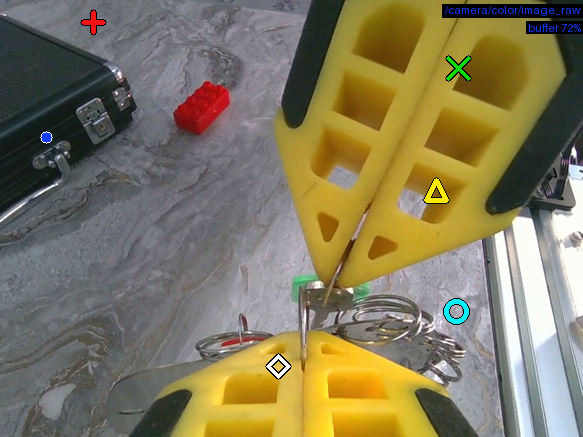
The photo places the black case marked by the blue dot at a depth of 30.9 centimetres.
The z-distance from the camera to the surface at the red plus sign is 52.9 centimetres.
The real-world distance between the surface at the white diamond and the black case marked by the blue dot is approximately 33.5 centimetres.
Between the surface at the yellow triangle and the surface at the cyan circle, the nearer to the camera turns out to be the surface at the yellow triangle.
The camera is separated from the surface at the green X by 6.2 centimetres.
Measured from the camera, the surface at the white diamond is 7.2 centimetres away.
